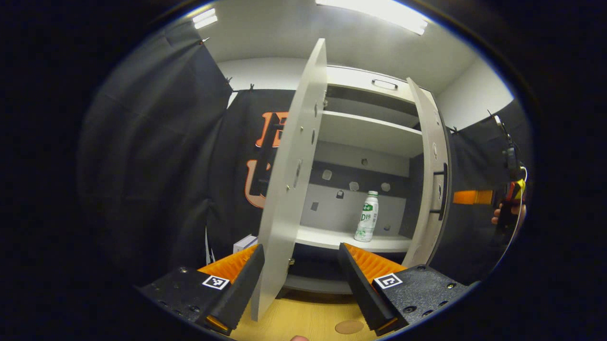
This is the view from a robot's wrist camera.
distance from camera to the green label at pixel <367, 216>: 47 centimeters
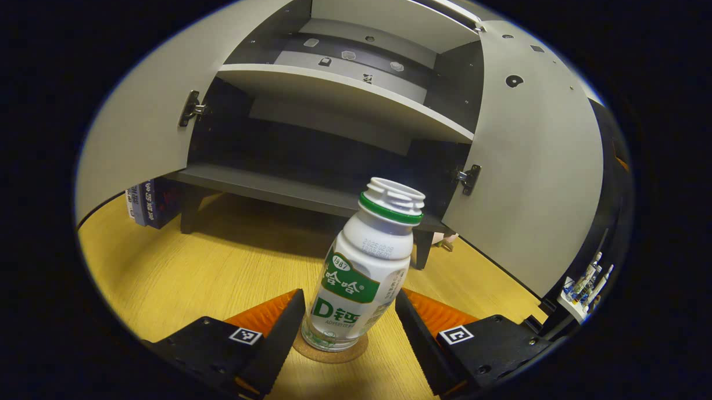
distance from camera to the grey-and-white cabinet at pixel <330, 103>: 34 centimeters
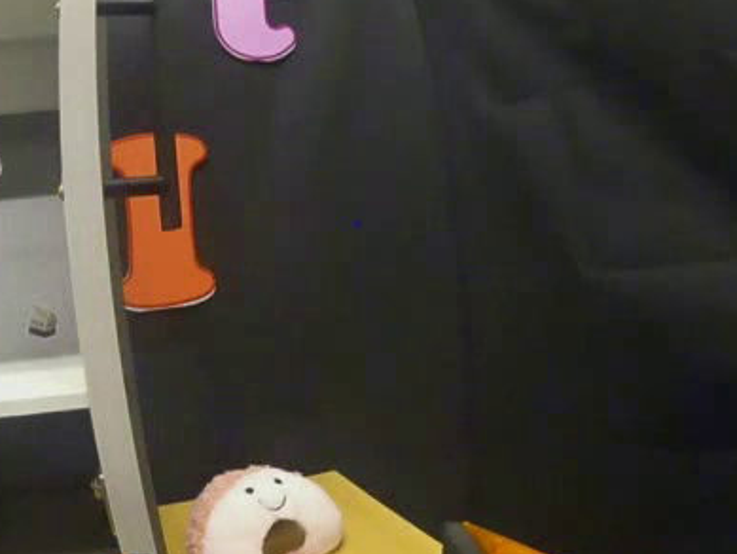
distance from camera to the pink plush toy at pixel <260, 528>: 71 centimeters
